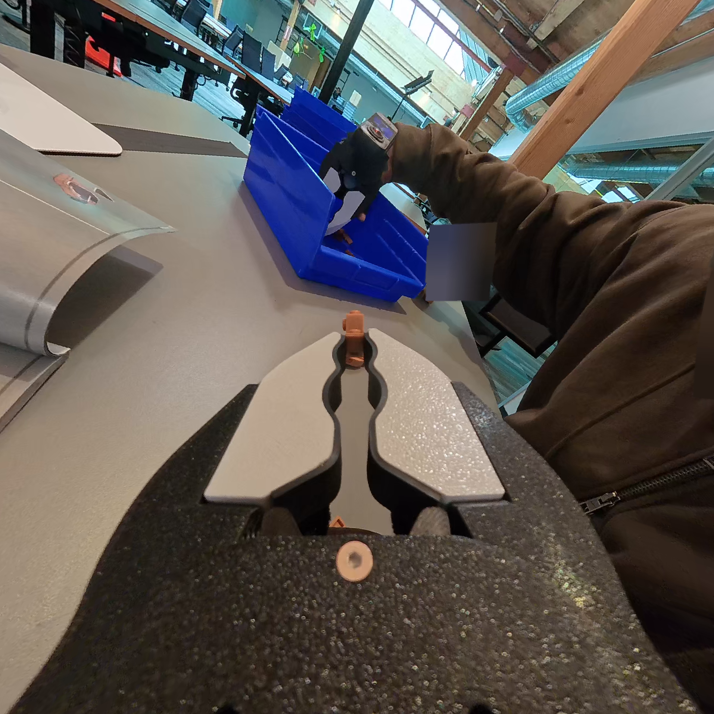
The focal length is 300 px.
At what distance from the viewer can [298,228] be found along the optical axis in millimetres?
354

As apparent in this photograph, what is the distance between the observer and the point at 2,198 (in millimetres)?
129

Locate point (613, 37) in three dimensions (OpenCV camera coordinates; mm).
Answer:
(1095, -1367, 1276)

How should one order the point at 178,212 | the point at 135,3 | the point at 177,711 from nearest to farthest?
the point at 177,711, the point at 178,212, the point at 135,3

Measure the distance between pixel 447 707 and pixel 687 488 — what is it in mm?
307

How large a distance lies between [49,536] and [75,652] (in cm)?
10.2

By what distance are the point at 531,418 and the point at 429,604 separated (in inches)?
15.16

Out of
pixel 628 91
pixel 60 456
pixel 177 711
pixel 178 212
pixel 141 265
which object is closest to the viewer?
pixel 177 711

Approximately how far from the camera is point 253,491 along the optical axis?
0.065m

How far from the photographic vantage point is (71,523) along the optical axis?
117mm

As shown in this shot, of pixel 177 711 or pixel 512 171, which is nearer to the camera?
pixel 177 711

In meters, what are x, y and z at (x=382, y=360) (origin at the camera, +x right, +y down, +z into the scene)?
(0.009, 0.001, 0.106)

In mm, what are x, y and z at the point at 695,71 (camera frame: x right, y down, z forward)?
(3096, -2621, 2735)

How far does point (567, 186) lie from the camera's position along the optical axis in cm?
422.5

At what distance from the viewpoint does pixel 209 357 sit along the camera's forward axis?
0.683 ft

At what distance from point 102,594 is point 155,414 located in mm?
131

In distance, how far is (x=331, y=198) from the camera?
300mm

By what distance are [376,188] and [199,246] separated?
29.5 centimetres

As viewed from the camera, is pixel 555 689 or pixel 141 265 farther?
pixel 141 265

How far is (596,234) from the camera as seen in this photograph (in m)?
0.385

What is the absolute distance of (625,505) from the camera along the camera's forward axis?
25.2cm

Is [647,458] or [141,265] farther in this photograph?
[647,458]

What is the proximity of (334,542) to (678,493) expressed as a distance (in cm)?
31.1
